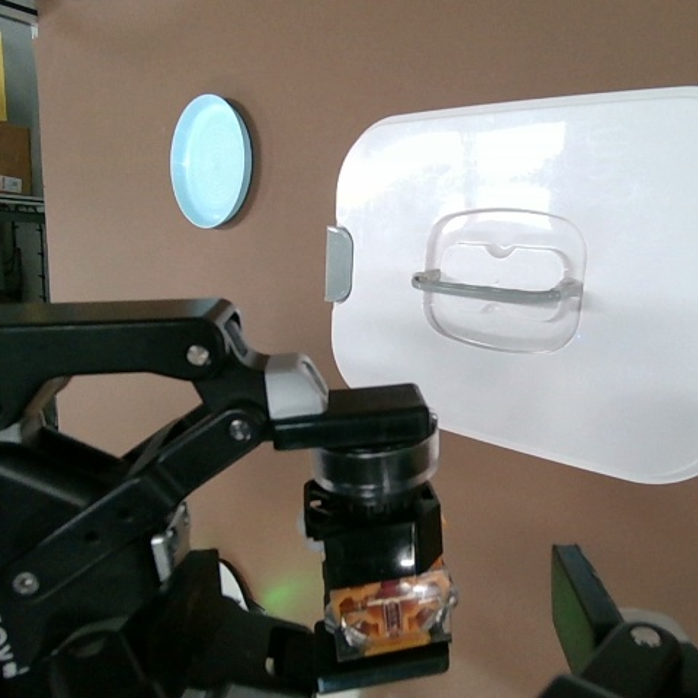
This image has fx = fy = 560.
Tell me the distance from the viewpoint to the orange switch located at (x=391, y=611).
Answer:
12.5 cm
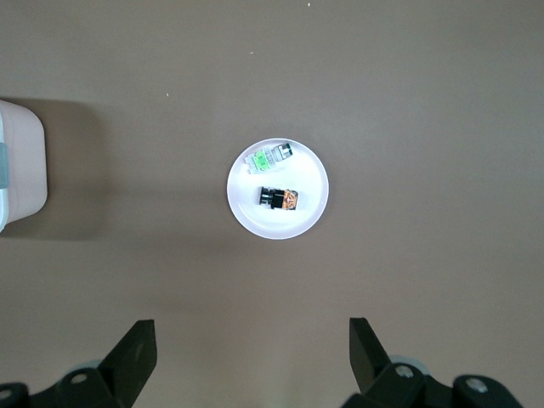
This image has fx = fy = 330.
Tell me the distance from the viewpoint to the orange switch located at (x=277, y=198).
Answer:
59.0 cm
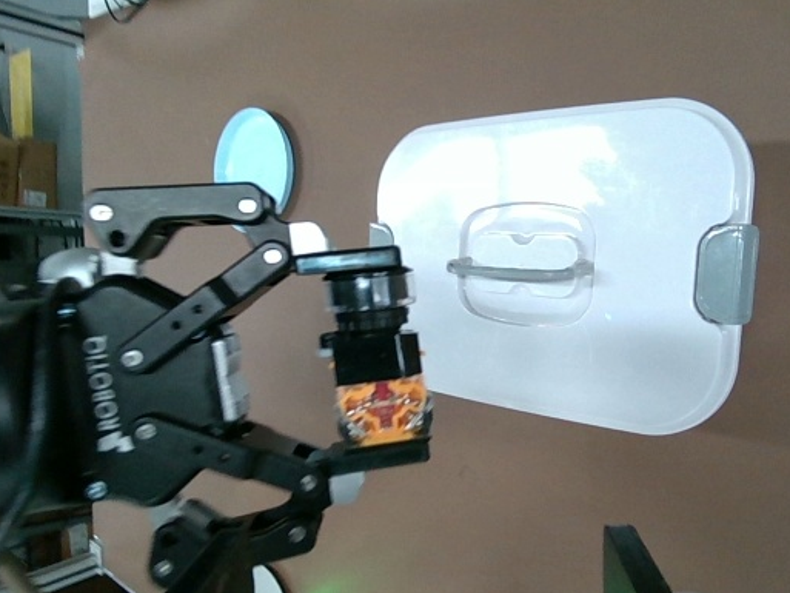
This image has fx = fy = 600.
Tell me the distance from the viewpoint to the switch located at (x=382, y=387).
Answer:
22.2 cm
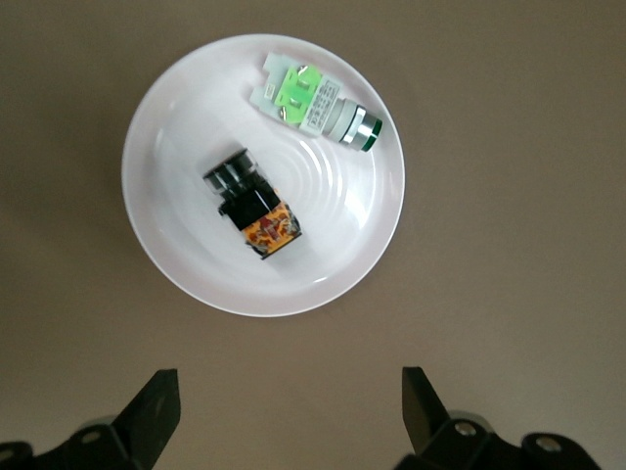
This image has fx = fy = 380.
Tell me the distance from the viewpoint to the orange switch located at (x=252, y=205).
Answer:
23.7 cm
